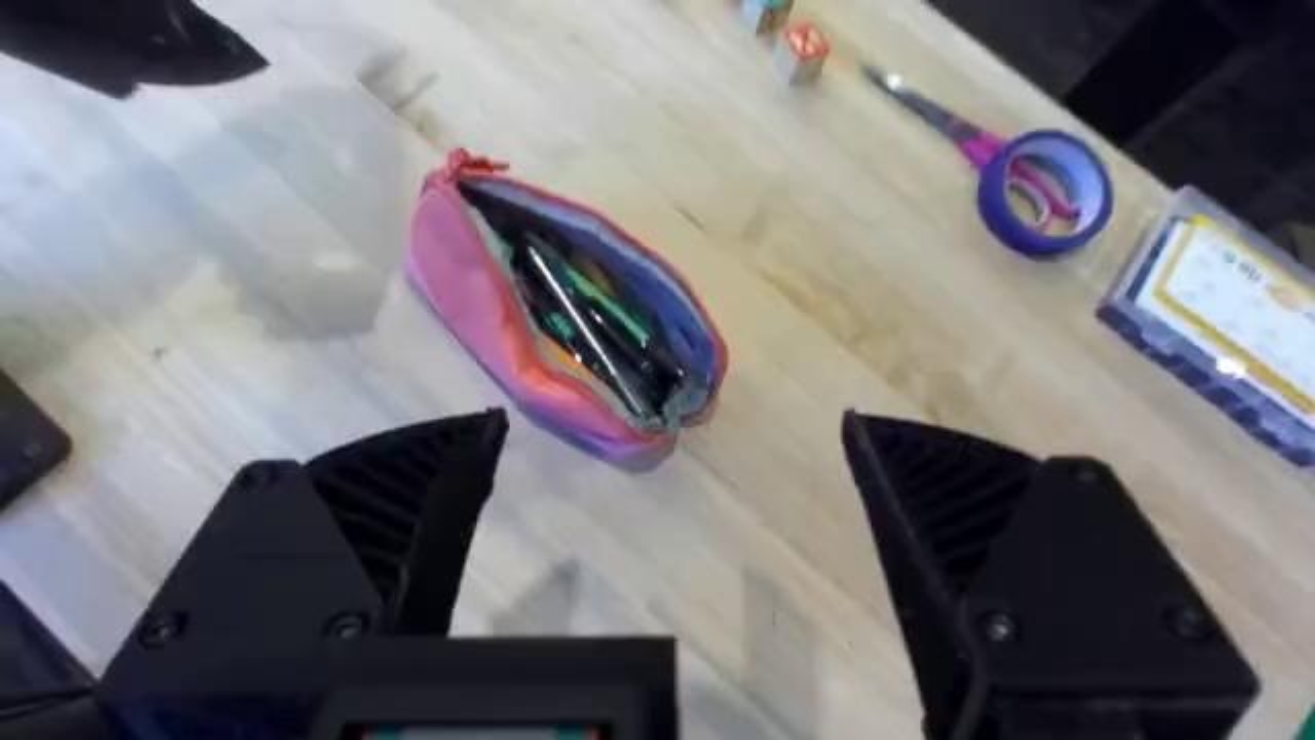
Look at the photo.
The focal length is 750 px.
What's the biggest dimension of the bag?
It's about 21.5 centimetres long.
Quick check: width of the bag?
Best guess: 11.2 centimetres.
